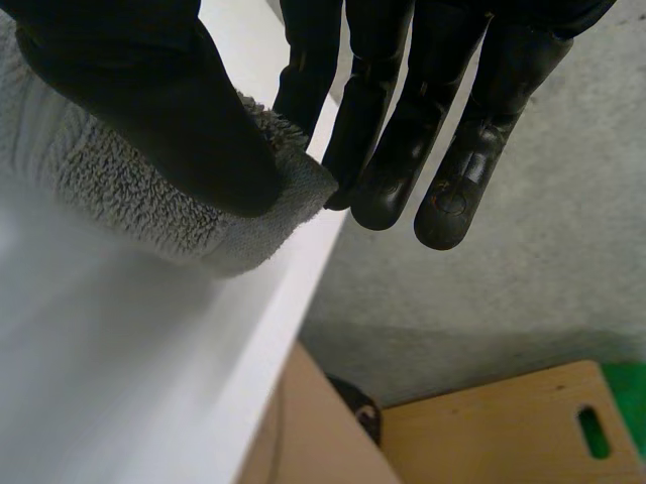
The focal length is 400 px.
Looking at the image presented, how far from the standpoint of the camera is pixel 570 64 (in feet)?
1.707

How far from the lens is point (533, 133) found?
58.2 centimetres
